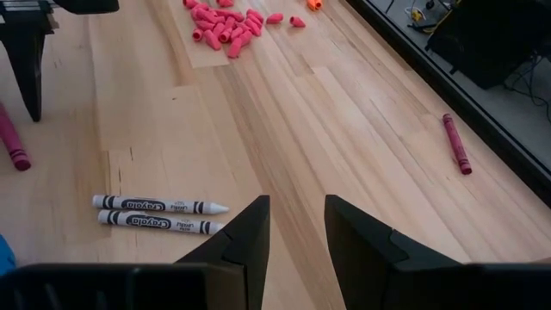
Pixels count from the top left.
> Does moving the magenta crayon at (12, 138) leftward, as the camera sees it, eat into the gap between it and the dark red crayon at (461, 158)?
no
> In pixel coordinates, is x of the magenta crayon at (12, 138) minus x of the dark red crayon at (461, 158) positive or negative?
negative
